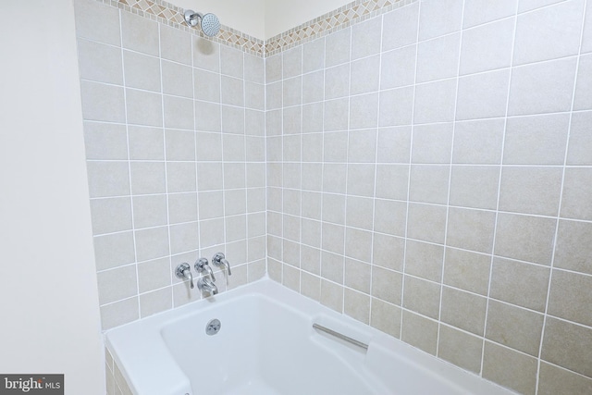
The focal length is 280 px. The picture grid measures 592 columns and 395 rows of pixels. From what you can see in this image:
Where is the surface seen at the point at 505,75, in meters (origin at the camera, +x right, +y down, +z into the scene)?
(0.65, -0.38, 0.88)

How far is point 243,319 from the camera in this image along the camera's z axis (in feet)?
5.16

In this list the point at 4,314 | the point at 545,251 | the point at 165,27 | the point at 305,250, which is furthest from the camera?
the point at 305,250

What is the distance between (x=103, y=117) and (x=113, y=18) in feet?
1.30

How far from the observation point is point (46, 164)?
1.05m

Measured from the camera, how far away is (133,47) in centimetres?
119

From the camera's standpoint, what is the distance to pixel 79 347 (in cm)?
118

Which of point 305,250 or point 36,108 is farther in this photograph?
point 305,250

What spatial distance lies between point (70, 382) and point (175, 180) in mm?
935

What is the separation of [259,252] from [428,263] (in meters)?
1.00

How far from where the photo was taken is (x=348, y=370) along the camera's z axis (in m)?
1.23

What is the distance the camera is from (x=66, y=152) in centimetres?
108

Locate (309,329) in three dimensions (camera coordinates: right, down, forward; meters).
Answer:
(0.07, 0.65, 1.38)

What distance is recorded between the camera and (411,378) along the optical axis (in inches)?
41.9

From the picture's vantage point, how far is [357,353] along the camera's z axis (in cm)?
124

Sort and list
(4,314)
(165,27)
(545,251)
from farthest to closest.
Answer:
(165,27)
(4,314)
(545,251)

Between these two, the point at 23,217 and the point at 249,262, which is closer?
the point at 23,217

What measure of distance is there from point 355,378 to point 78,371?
3.82 feet

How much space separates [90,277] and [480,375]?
5.08 ft

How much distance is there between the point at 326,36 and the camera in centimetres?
133

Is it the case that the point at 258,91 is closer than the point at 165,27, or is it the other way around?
the point at 165,27

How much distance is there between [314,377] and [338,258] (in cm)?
57

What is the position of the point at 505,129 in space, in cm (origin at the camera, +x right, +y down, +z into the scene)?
(65, -21, 88)
